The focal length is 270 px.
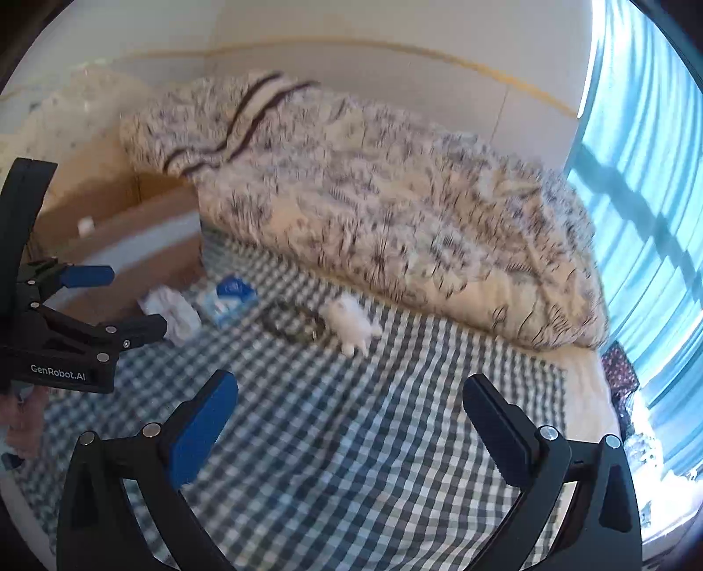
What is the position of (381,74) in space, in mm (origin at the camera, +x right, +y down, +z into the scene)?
(131, -935, 865)

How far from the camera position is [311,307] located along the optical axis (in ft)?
1.240

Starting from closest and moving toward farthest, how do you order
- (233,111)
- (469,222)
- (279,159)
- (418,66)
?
1. (469,222)
2. (279,159)
3. (233,111)
4. (418,66)

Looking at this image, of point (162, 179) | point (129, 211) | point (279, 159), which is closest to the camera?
point (129, 211)

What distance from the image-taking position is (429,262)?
15.30 inches

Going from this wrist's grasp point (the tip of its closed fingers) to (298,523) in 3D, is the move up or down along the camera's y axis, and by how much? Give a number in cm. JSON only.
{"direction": "down", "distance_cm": 15.5}

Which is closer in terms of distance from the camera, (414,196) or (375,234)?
(375,234)

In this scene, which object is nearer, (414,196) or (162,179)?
(162,179)

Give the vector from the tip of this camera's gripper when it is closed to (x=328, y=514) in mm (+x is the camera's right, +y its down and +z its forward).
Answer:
(-20, 152, 46)

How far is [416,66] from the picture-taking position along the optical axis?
0.793 metres

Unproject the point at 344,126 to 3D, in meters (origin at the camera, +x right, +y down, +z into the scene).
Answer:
(-0.017, -0.457, 0.633)

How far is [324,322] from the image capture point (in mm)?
361

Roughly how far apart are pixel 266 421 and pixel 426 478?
6.61 inches

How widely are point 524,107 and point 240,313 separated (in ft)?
3.916

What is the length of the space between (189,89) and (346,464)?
1191mm

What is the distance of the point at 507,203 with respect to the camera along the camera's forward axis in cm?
42.4

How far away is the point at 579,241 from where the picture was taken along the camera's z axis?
425 millimetres

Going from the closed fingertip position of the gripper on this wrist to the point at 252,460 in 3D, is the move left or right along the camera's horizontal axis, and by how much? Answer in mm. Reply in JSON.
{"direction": "left", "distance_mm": 89}

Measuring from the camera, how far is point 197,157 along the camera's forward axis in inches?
20.95

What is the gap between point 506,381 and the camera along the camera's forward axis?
0.309 meters

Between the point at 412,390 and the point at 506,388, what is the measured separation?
134mm

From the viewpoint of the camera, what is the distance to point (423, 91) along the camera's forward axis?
2.782 ft

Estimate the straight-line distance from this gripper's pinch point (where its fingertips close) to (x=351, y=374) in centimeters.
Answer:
18.0

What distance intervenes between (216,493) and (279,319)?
0.758 ft

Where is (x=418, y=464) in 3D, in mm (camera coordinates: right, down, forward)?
(67, 168, 224)

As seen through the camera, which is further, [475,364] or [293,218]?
[293,218]

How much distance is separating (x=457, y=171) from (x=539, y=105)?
732mm
